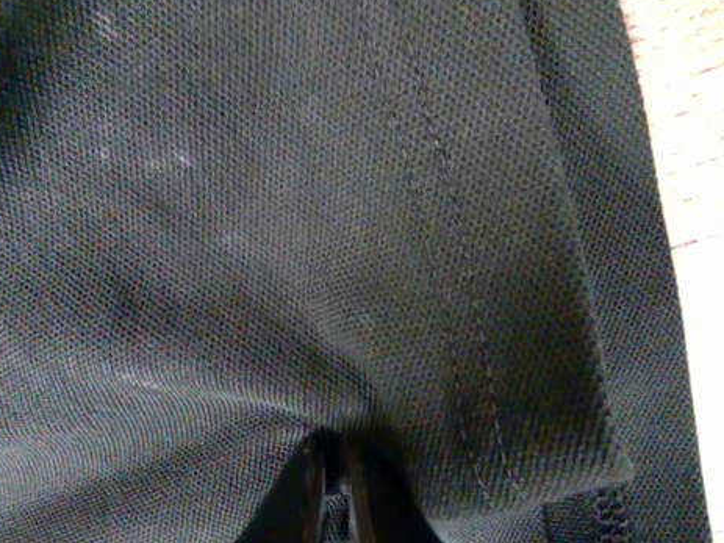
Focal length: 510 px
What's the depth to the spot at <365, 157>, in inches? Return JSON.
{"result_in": 2.8}

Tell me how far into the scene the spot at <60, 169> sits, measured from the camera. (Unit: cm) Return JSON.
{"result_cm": 7.3}

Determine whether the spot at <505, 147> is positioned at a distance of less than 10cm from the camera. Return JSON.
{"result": true}

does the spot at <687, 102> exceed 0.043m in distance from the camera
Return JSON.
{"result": true}

